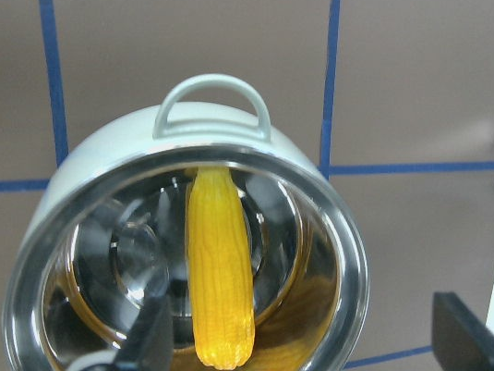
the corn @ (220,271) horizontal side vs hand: Left.
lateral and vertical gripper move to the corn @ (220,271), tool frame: Left 0.045 m, down 0.046 m.
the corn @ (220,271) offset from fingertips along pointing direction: 0.146 m.
